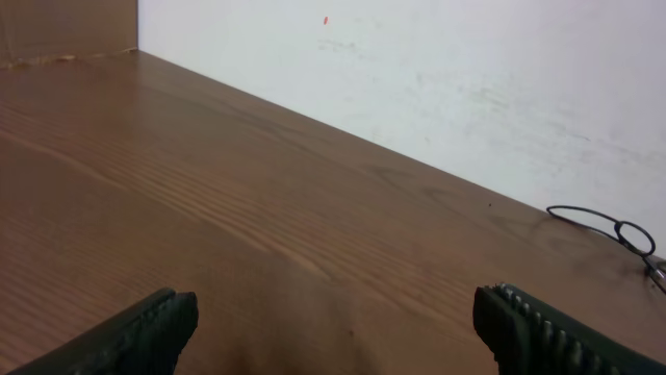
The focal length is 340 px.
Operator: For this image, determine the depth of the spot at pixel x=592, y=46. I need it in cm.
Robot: Estimated at 48.0 centimeters.
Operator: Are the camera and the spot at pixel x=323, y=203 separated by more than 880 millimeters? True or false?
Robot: False
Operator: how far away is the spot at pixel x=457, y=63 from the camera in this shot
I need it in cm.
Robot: 53.4 centimeters, roughly.
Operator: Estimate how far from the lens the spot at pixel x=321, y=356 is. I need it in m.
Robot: It's about 0.253 meters away.
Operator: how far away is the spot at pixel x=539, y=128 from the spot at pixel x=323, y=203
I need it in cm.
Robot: They're about 38.8 centimeters apart.
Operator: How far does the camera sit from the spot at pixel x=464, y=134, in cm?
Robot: Maybe 58.1 centimeters.
